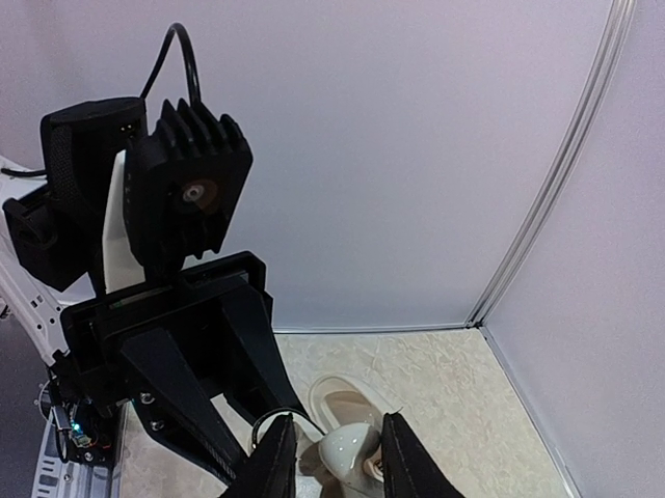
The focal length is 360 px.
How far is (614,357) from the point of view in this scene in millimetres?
446

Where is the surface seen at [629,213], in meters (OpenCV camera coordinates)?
(0.489, -0.057, 0.444)

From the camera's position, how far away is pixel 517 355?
674 millimetres

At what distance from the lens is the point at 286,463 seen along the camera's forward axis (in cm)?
7.5

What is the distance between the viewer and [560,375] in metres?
0.553

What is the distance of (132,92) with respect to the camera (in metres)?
0.386

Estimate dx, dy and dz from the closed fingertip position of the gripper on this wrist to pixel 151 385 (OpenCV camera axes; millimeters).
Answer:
(-63, -6, 10)

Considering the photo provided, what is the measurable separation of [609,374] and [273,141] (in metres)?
0.661

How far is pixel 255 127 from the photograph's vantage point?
458mm

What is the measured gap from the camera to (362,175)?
53.6cm

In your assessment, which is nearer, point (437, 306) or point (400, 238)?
point (400, 238)

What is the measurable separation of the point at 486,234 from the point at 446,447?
1.347 feet

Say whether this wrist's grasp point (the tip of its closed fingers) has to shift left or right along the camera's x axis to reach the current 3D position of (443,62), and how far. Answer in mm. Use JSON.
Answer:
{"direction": "right", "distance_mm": 156}

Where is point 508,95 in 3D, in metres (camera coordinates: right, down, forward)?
(0.286, -0.249, 0.496)

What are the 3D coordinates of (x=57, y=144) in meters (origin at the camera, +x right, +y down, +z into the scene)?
(-0.144, -0.054, 0.140)

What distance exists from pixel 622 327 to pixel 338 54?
610 mm

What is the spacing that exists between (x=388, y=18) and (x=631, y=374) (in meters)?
0.654

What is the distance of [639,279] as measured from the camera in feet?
1.375

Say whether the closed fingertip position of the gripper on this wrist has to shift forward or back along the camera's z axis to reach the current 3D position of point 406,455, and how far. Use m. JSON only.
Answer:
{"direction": "back", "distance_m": 0.025}

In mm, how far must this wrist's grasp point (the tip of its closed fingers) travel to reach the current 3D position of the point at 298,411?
22

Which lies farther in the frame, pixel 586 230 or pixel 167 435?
pixel 586 230

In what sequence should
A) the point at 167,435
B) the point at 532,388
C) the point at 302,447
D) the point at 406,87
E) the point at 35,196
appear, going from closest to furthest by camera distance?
the point at 302,447 < the point at 167,435 < the point at 35,196 < the point at 406,87 < the point at 532,388

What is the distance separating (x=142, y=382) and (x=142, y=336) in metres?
0.017

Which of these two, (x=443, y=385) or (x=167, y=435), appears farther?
(x=443, y=385)

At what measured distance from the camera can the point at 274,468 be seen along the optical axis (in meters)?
0.066

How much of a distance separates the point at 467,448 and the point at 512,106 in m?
0.576

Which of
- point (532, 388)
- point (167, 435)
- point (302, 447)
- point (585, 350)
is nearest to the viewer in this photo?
point (302, 447)
